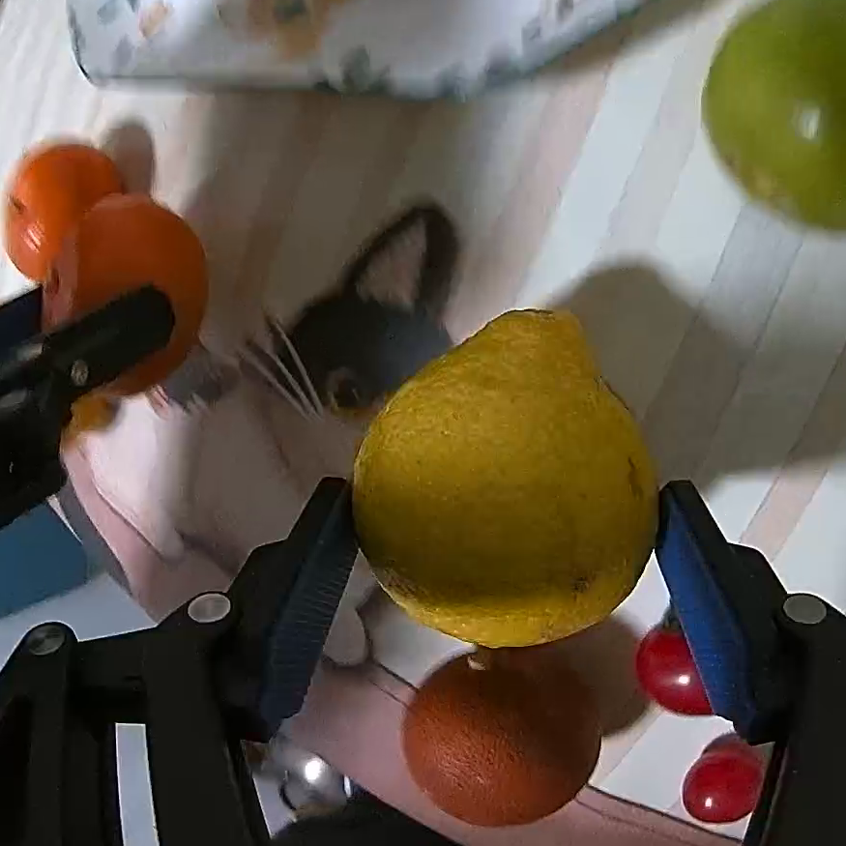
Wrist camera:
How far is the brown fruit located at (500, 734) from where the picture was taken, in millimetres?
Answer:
122 millimetres
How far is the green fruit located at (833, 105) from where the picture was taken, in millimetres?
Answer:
87 millimetres
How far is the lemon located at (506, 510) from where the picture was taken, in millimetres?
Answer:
96 millimetres
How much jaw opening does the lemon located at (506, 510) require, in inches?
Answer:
2.2 inches
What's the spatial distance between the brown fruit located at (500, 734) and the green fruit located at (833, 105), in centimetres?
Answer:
15.2 centimetres
